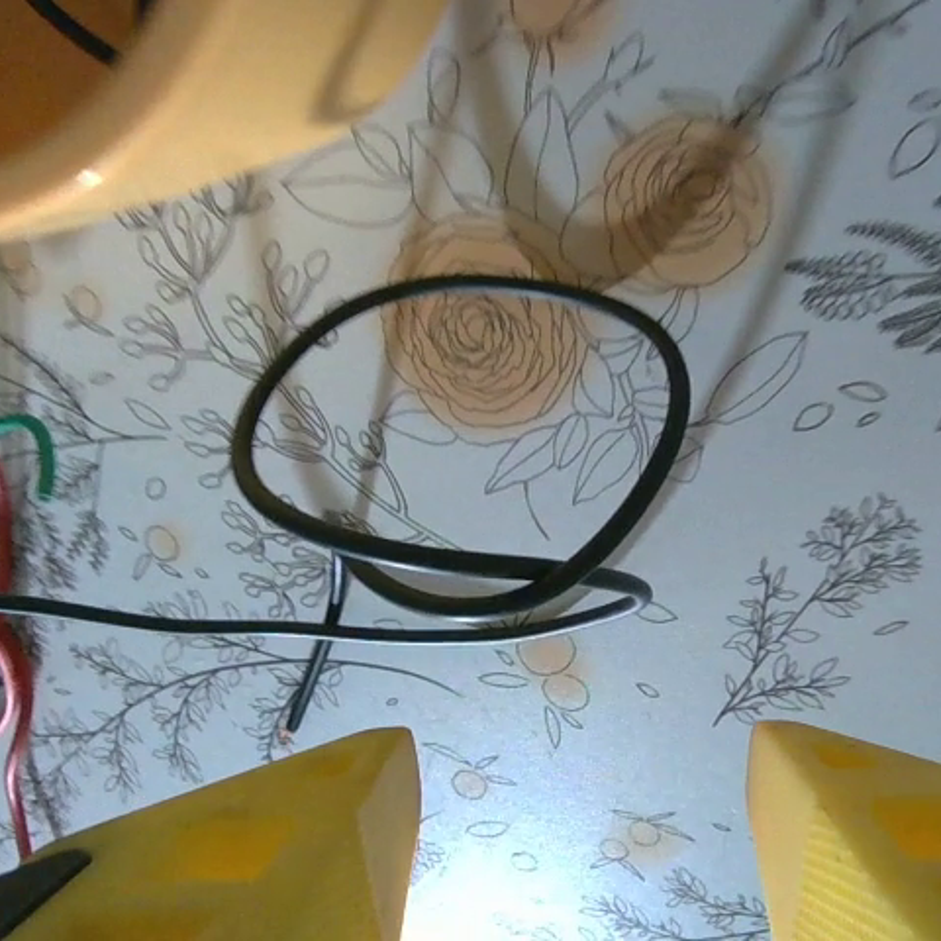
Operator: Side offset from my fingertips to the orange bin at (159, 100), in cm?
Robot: left 3.9 centimeters
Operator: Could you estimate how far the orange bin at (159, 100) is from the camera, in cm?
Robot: 6.9 centimeters
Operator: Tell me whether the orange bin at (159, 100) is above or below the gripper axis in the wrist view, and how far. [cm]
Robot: up 7.3 centimeters
